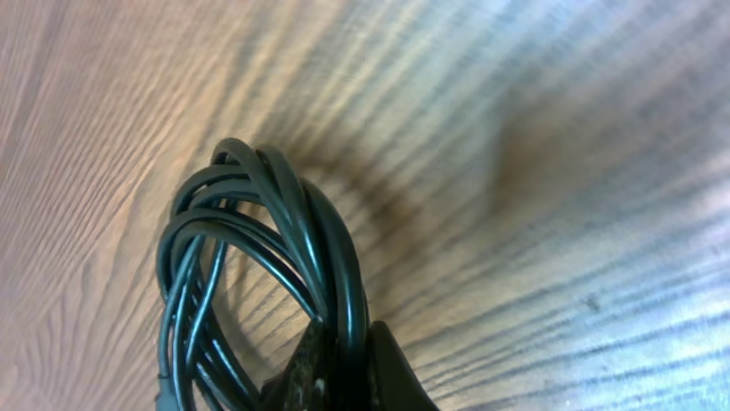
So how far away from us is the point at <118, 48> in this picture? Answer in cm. about 16.7 centimetres
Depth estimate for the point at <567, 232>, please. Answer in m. about 0.108 metres
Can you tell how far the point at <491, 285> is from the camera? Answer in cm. about 12.1 centimetres
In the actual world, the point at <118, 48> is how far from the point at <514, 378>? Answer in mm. about 213 millimetres
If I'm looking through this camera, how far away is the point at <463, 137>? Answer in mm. about 114 millimetres
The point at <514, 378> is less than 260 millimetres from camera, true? yes
